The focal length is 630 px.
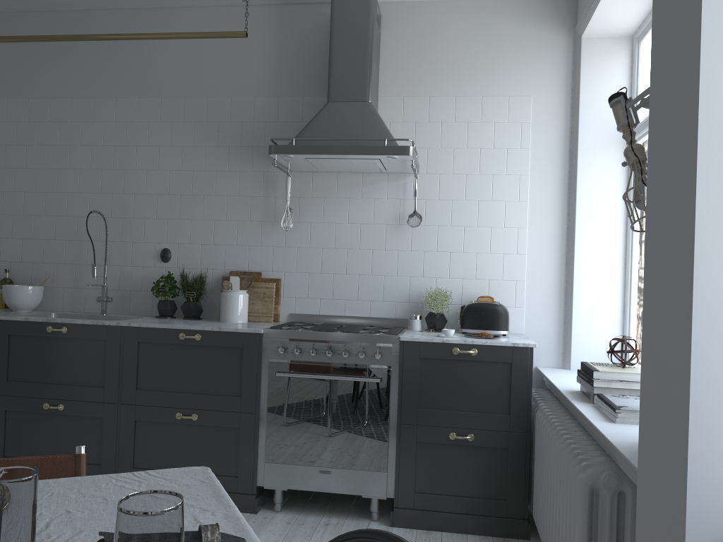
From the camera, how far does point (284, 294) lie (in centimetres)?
415

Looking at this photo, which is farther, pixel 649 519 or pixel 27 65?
pixel 27 65

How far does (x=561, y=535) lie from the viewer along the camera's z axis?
2501 millimetres

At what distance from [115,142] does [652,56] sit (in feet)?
12.4

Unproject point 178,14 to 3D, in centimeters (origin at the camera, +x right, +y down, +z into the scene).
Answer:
(-126, -176, 430)

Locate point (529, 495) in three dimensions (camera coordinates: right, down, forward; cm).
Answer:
(92, 123, 343)

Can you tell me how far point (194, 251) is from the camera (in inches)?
167

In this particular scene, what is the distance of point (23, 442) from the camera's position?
147 inches

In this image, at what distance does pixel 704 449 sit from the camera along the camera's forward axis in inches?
52.4

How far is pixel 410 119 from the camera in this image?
405cm

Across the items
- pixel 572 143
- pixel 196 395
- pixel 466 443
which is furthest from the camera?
pixel 572 143

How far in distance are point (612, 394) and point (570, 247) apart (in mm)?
1392

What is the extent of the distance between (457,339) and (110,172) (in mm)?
2674

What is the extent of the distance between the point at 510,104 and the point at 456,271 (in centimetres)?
111

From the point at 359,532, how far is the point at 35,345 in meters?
3.27

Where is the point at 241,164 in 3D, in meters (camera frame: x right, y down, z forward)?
(-0.81, -0.71, 4.21)

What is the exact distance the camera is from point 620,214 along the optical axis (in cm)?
377

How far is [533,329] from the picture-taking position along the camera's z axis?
3.92 m

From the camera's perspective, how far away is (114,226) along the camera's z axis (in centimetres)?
434

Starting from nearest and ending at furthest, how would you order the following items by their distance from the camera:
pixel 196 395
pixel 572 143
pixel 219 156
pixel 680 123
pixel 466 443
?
pixel 680 123
pixel 466 443
pixel 196 395
pixel 572 143
pixel 219 156

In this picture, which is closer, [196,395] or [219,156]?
[196,395]

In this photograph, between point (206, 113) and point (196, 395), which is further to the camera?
point (206, 113)

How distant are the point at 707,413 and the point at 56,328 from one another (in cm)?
349
